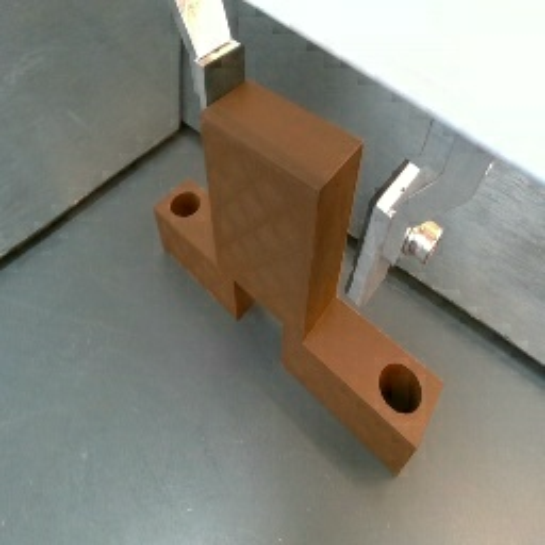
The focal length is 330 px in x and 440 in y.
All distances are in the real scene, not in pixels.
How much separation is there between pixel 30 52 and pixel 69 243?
10.6 centimetres

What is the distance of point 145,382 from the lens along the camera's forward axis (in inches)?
7.32

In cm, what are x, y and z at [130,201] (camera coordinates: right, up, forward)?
(-10.7, 4.4, 26.4)

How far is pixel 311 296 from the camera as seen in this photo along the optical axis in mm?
152

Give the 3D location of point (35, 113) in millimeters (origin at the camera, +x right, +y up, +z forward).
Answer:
(-166, 87, 238)

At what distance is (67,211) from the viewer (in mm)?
255

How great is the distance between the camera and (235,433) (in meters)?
0.172

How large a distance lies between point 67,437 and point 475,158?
19.9 centimetres

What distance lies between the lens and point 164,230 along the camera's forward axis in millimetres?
221

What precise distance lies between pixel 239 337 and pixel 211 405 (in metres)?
0.035

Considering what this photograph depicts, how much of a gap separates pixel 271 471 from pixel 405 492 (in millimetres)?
64

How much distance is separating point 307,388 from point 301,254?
0.070 m

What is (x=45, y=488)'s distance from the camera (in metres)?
0.158

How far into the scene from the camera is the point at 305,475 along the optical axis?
6.35 inches

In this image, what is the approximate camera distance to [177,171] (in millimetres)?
283

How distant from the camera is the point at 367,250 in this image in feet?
0.408

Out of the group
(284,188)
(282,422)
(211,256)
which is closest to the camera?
(284,188)

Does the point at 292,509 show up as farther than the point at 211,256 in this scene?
No

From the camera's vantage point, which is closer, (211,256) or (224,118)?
(224,118)

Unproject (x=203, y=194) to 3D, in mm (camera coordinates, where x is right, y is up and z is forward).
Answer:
(-42, 40, 221)

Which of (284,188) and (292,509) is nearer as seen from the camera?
(284,188)

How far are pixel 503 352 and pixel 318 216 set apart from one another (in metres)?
0.151

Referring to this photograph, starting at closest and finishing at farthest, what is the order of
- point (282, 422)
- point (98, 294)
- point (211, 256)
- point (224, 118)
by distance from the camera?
1. point (224, 118)
2. point (282, 422)
3. point (211, 256)
4. point (98, 294)
